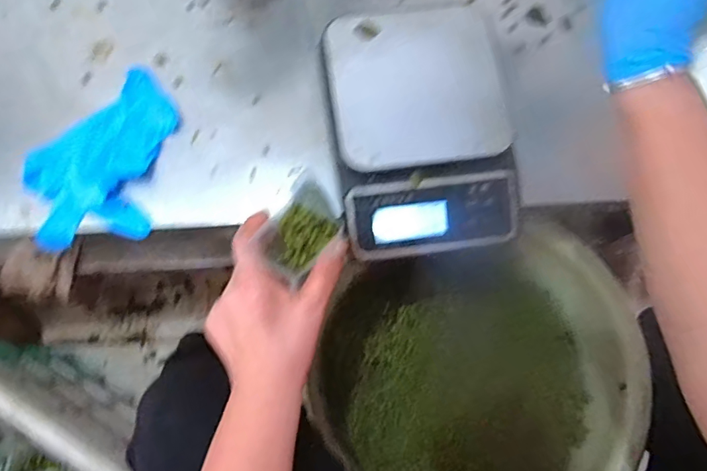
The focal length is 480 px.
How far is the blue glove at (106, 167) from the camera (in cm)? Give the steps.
Edge pixels: (135, 67), (135, 240)
Actual size ≈ 15.6 cm
Size in pixels = 240 - 67 = 173 px
Distance = focal length · actual size / size in pixels = 480 · 15.6 / 173 = 43.3 cm
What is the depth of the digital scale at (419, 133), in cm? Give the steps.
Edge pixels: (404, 9), (437, 252)
Actual size ≈ 21.4 cm
Size in pixels = √((437 - 404)² + (252 - 9)²) = 245 px
Distance = focal length · actual size / size in pixels = 480 · 21.4 / 245 = 41.9 cm
